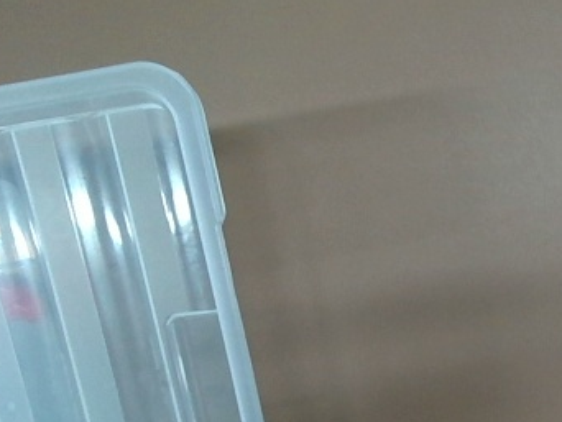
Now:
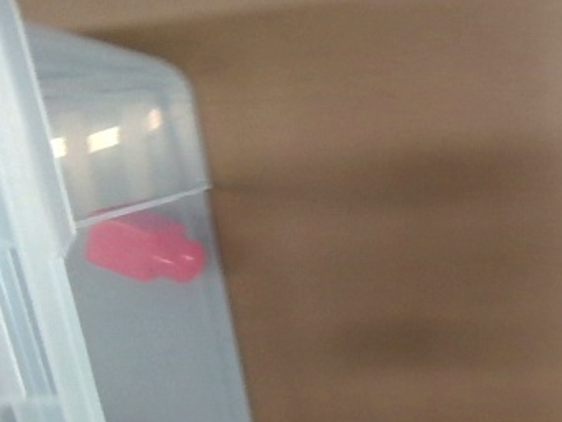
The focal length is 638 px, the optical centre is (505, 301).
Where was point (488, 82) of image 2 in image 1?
[235, 174]
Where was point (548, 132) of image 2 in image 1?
[274, 200]
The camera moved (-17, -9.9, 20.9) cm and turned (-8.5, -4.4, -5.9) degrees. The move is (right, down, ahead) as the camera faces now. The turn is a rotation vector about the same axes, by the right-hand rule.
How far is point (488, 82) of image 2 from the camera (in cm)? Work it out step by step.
Same point in image 1: (235, 174)
Lens distortion: small
Without the rotation = (235, 174) rotated by (8.5, 4.4, 5.9) degrees = (300, 52)
Disparity in x = 300 - 488 = -188 px
Pixels from centre = 300 - 505 = -205 px
Depth = (focal length * move right - pixels from centre * move ahead) / disparity = (638 * (-17) - (-205) * 20.9) / (-188) = (-10846 - (-4284.5)) / (-188) = -6561.5 / (-188) = 34.9 cm
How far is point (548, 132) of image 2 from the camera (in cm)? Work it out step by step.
Same point in image 1: (274, 200)
Lens distortion: small
Without the rotation = (274, 200) rotated by (8.5, 4.4, 5.9) degrees = (337, 82)
Disparity in x = 337 - 548 = -211 px
Pixels from centre = 337 - 505 = -168 px
Depth = (focal length * move right - pixels from centre * move ahead) / disparity = (638 * (-17) - (-168) * 20.9) / (-211) = (-10846 - (-3511.2)) / (-211) = -7334.8 / (-211) = 34.8 cm
